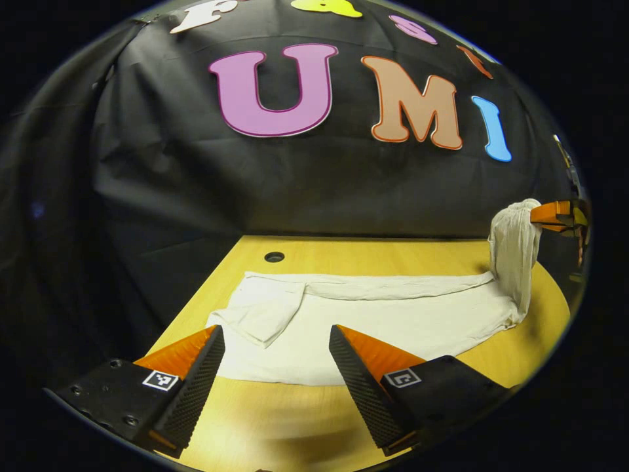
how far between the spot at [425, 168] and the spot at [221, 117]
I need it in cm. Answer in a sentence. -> Going straight from the spot at [425, 168] to the spot at [221, 117] covers 56.8 centimeters.
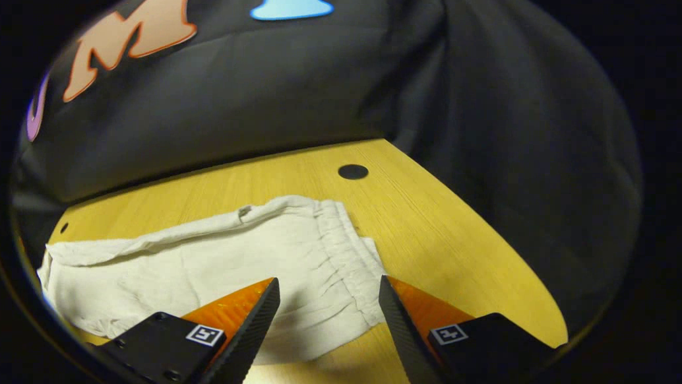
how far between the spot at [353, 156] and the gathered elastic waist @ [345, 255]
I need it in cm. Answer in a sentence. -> Going straight from the spot at [353, 156] to the gathered elastic waist @ [345, 255] covers 29.8 centimeters.
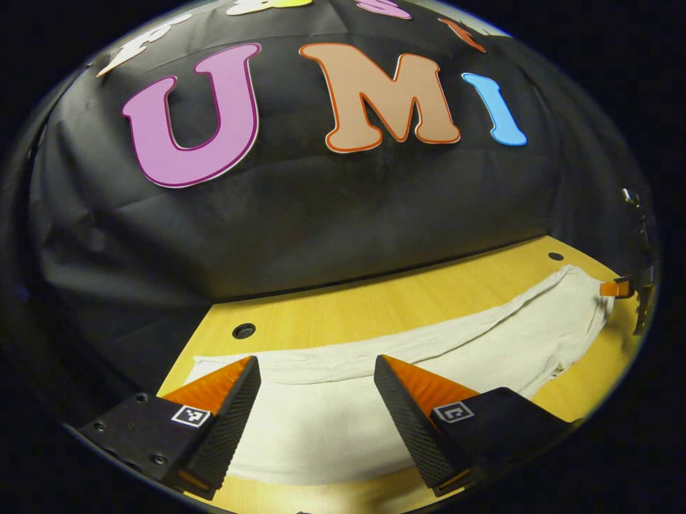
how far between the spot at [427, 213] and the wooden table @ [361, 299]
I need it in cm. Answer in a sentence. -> Going straight from the spot at [427, 213] to the wooden table @ [361, 299] covers 26.5 centimeters.
